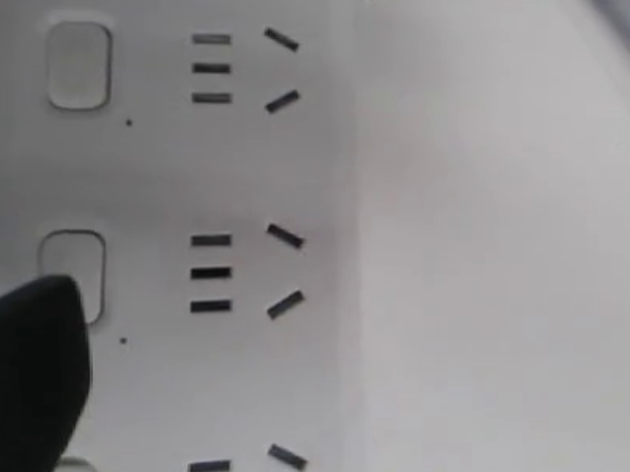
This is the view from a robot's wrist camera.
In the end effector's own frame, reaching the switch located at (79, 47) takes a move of 6.5 cm to the left, 4.0 cm up and 5.6 cm forward.
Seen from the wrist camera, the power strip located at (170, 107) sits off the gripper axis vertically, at 2.8 cm up.
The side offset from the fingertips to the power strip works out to 4.7 cm to the left.
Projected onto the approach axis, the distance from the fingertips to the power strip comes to 5.3 cm.
